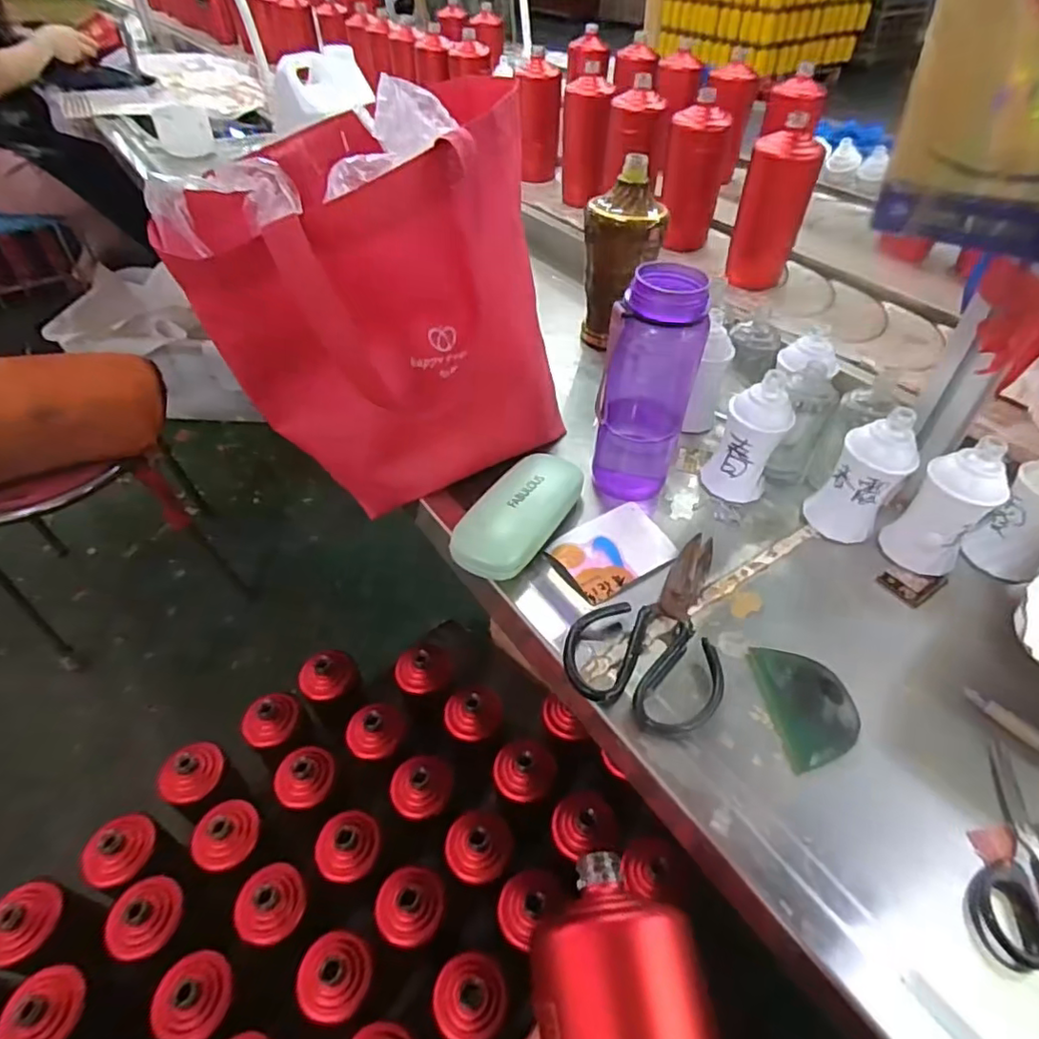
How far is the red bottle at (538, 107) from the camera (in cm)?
109.0
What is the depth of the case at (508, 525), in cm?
52.0
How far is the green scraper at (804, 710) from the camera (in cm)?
42.1
